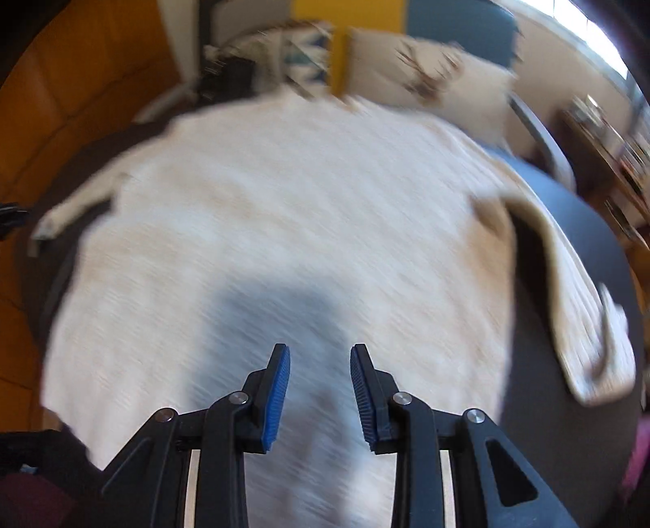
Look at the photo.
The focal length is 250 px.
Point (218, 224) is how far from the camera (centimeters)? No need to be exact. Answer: 18 centimeters.
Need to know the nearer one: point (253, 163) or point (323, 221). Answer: Point (323, 221).
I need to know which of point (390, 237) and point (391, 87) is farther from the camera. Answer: Point (391, 87).
